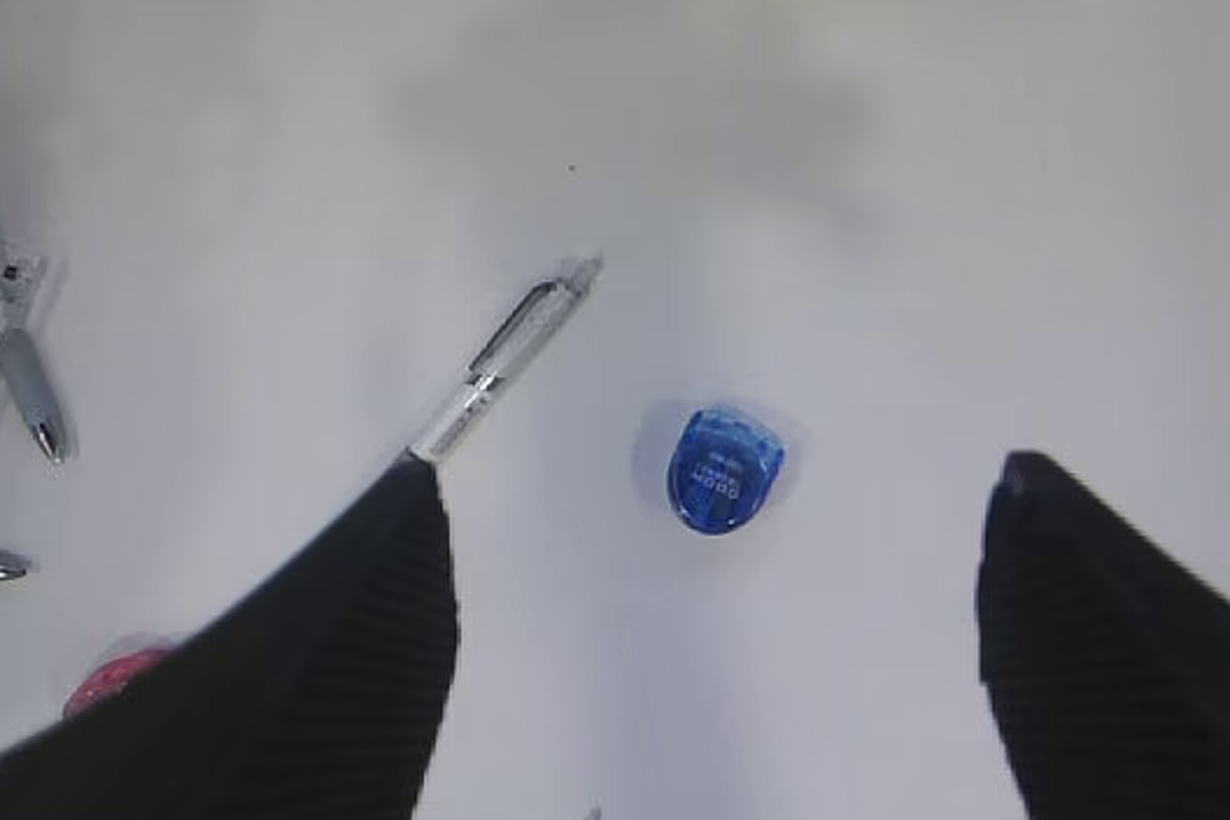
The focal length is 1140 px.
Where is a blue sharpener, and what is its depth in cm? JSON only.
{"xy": [727, 471], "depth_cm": 40.0}
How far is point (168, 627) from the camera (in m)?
0.431
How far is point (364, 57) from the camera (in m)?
0.459
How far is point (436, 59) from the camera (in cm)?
45.6
